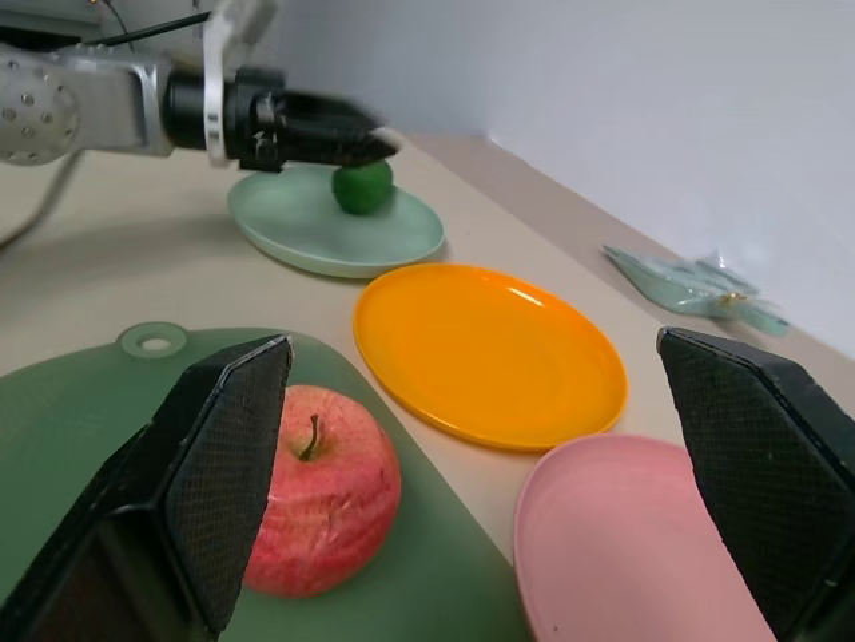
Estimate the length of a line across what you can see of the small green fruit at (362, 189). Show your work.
True size ~ 5.8 cm
Endpoints: (333, 194), (393, 185)
Size in pixels = sqrt((393 - 333)**2 + (194 - 185)**2) = 61 px
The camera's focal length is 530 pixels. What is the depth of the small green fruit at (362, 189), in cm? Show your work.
Depth = focal length * true size / size in pixels = 530 * 5.8 / 61 = 50.4 cm
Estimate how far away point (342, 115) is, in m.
0.349
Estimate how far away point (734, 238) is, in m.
0.616
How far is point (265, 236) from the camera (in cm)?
44.5
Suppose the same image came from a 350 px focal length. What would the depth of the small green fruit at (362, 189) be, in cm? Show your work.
Depth = focal length * true size / size in pixels = 350 * 5.8 / 61 = 33.3 cm
